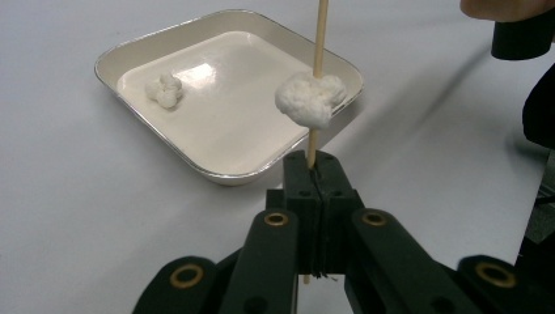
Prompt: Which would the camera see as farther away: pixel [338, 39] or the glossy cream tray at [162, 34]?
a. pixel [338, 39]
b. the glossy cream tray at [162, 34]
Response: a

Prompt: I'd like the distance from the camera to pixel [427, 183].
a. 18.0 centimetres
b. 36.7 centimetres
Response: a

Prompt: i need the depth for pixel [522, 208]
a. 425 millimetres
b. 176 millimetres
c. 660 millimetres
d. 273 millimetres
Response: b

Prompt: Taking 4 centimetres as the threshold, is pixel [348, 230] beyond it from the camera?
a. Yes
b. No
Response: a

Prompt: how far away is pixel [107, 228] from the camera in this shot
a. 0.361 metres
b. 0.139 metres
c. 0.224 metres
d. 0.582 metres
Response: b

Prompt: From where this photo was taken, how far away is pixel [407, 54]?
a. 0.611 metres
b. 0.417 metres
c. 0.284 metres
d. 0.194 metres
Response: c

